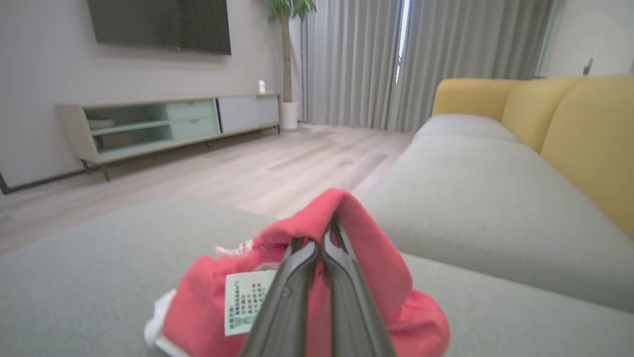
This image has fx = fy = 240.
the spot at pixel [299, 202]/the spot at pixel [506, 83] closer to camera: the spot at pixel [299, 202]
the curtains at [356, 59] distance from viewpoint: 3.32 metres
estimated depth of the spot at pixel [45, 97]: 1.44 metres
